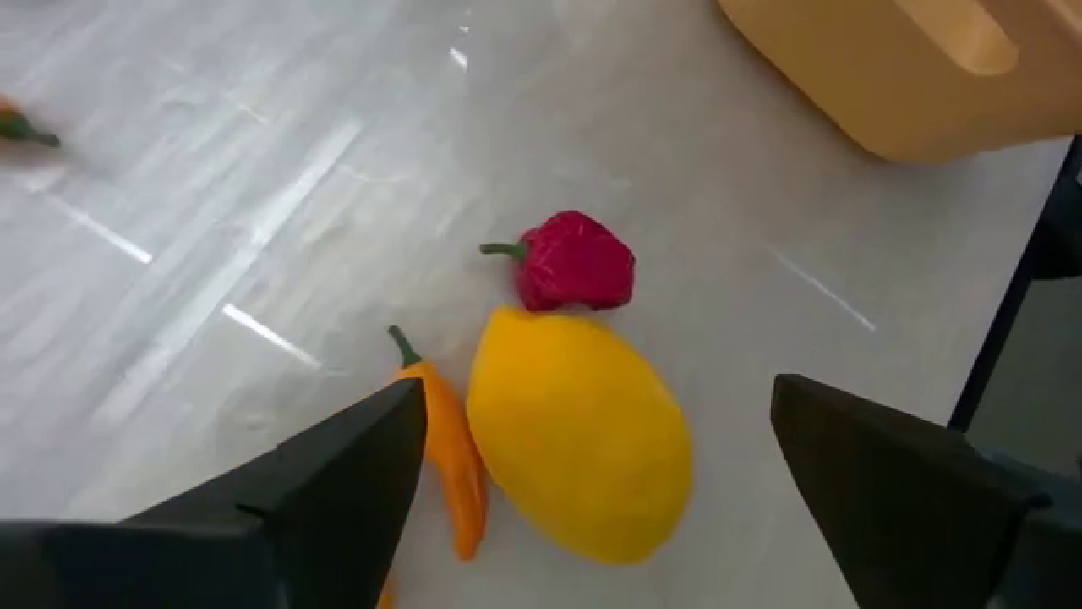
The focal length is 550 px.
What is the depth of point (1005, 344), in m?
0.22
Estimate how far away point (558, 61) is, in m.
0.17
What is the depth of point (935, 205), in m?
0.21
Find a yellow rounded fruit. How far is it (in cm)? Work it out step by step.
Position in the image: (572, 408)
Opposite edges: (484, 336), (674, 526)
Span in pixels = sqrt((674 - 484)^2 + (526 - 336)^2) = 269 px
Real span: about 6.4 cm
Depth = focal length * real span / span in pixels = 550 * 6.4 / 269 = 13.1 cm
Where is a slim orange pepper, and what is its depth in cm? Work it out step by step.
Position in the image: (452, 454)
Opposite edges: (416, 354), (481, 540)
Span in pixels = sqrt((481 - 416)^2 + (540 - 354)^2) = 197 px
Real span: about 5.3 cm
Depth = focal length * real span / span in pixels = 550 * 5.3 / 197 = 14.8 cm
